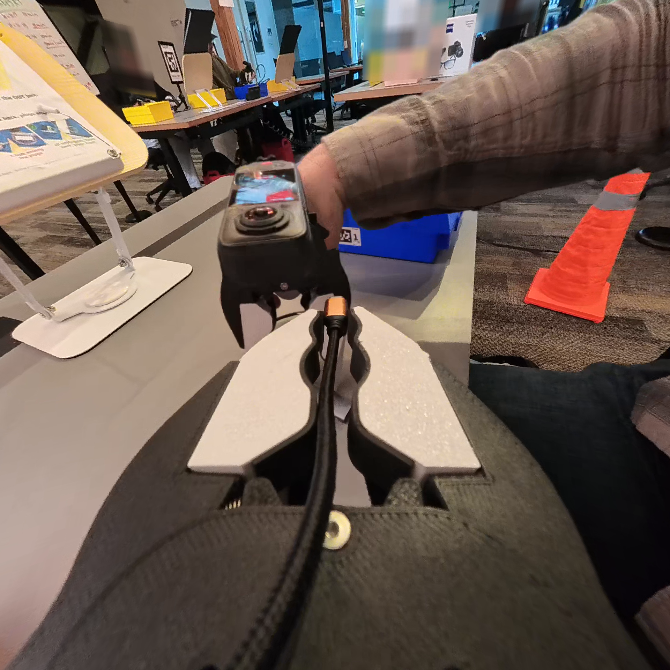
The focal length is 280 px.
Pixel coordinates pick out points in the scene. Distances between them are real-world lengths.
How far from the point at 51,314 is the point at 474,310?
1.43 metres

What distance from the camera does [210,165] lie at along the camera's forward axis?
2.67 m

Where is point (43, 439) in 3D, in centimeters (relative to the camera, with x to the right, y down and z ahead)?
(-28.8, 10.3, 27.7)

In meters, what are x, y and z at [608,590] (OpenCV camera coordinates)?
(0.204, 0.191, 0.210)

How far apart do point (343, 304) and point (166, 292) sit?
41.0 cm

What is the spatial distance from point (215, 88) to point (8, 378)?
137.37 inches

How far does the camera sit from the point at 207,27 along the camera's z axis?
2.02 meters

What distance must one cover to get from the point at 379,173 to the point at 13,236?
168.97 inches

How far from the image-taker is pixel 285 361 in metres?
0.09

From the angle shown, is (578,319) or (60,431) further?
(578,319)

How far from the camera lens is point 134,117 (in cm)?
214.1

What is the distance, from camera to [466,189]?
0.23 metres

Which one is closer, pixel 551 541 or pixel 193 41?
pixel 551 541

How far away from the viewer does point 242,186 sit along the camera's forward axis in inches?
5.96

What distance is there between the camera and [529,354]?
1.13m

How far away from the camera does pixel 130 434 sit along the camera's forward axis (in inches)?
10.66

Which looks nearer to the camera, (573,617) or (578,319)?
(573,617)
